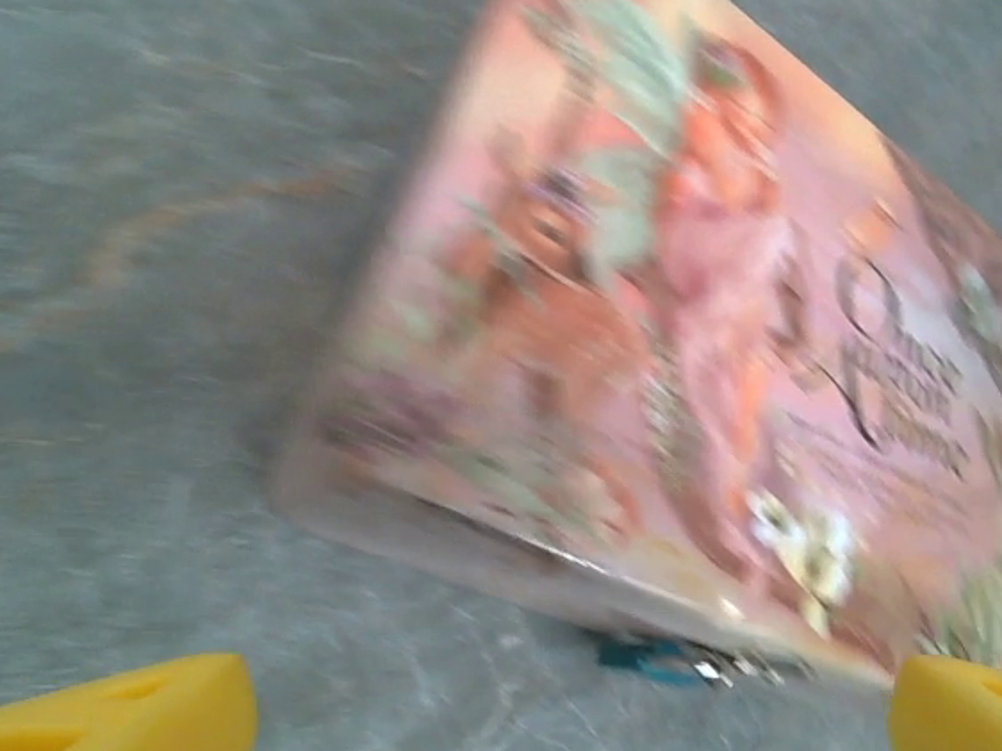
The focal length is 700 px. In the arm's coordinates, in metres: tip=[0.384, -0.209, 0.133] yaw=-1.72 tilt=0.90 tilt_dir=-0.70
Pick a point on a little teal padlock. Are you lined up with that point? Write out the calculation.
Little teal padlock: pixel (657, 660)
Where the gripper would land, going straight down: (336, 661)
Gap right in the image ≈ 0.080 m
Gap up in the image ≈ -0.001 m
Image right, in the arm's axes = (cos(yaw), sin(yaw)) = (cos(-1.72), sin(-1.72)) = (-0.149, -0.989)
Image up, in the arm's axes = (-sin(yaw), cos(yaw)) = (0.989, -0.149)
Move = gap right × image right + gap up × image up = 0.080 × (-0.149, -0.989) + (-0.001) × (0.989, -0.149) = (-0.013, -0.079) m
Goal = tip + move = (0.384, -0.209) + (-0.013, -0.079) = (0.371, -0.288) m
Length of the move = √((-0.013)² + (-0.079)²) = 0.080 m
Lined up (within 0.02 m)? 0.080 ≥ 0.02, so no
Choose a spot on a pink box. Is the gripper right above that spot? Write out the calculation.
Pink box: pixel (714, 338)
Where the gripper would land, going straight down: (336, 661)
Gap right in the image ≈ 0.063 m
Gap up in the image ≈ 0.077 m
Image right, in the arm's axes = (cos(yaw), sin(yaw)) = (cos(-1.72), sin(-1.72)) = (-0.149, -0.989)
Image up, in the arm's axes = (-sin(yaw), cos(yaw)) = (0.989, -0.149)
Move = gap right × image right + gap up × image up = 0.063 × (-0.149, -0.989) + 0.077 × (0.989, -0.149) = (0.067, -0.074) m
Goal = tip + move = (0.384, -0.209) + (0.067, -0.074) = (0.451, -0.283) m
Length of the move = √(0.067² + (-0.074)²) = 0.100 m
Lined up (within 0.02 m)? 0.100 ≥ 0.02, so no
